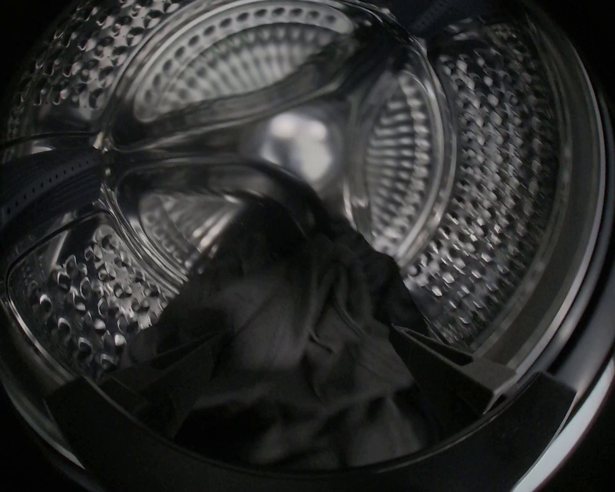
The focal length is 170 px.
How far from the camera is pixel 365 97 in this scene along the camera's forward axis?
132 mm

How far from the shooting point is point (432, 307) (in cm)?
19.6

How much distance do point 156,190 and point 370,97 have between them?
260 mm

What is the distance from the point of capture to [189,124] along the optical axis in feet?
0.391

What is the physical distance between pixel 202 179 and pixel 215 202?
0.029 meters

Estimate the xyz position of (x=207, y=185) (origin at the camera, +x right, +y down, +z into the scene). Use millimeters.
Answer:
(-103, -62, 152)

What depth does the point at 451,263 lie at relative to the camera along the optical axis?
198 mm

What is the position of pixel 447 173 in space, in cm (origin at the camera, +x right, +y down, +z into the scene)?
(23.9, -12.2, 21.6)

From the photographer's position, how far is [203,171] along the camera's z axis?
14.3 centimetres

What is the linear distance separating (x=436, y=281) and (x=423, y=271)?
0.028 metres

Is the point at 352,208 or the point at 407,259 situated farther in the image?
the point at 407,259

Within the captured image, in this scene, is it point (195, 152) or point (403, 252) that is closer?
point (195, 152)

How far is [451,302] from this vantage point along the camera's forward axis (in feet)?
0.576

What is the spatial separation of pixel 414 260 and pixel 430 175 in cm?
15.6

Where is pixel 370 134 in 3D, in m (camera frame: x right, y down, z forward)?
(0.072, -0.124, 0.158)

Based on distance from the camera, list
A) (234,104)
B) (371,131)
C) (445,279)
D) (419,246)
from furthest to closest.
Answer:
(419,246) > (445,279) > (371,131) > (234,104)

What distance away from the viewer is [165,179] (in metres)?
0.141

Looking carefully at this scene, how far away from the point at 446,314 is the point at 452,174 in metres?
0.221

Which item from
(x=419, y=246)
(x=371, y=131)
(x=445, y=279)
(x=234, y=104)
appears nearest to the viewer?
(x=234, y=104)

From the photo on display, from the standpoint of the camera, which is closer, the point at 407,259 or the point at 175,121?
the point at 175,121

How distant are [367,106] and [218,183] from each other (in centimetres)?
17.8

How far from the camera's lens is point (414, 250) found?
0.866 ft

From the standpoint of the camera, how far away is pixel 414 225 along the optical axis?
26.8cm
